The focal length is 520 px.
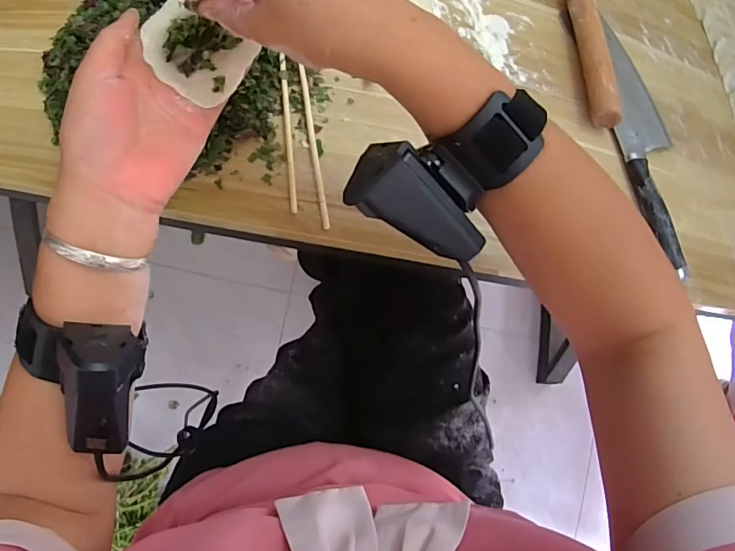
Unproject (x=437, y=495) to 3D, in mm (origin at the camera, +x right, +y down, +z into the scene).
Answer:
(65, 183, 405)

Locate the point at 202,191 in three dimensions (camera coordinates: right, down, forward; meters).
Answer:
(-0.116, -0.059, 0.349)

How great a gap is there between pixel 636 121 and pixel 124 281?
0.470 m

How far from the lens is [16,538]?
0.197m

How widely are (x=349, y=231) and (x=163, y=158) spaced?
5.90 inches

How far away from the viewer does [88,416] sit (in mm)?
217

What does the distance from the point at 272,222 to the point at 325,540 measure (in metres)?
0.211

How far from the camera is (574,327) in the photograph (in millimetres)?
283

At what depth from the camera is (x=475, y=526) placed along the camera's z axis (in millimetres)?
254

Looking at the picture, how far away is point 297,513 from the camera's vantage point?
287 millimetres

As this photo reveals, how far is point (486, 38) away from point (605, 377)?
0.319m

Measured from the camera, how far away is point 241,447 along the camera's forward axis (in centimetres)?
44.9

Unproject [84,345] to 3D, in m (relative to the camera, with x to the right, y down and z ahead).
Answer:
(-0.126, 0.034, 0.207)

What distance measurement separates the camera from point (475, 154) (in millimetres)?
234

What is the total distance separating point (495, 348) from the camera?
1103mm

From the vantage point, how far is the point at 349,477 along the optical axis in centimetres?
38.8
